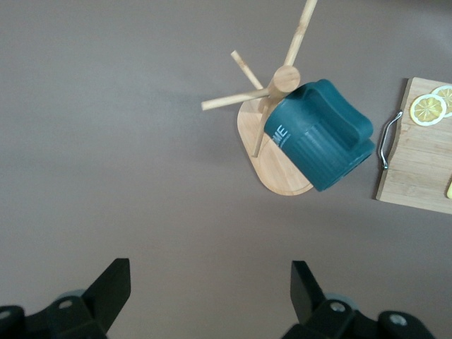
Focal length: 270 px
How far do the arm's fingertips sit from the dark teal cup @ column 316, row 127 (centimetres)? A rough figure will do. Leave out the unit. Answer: 19
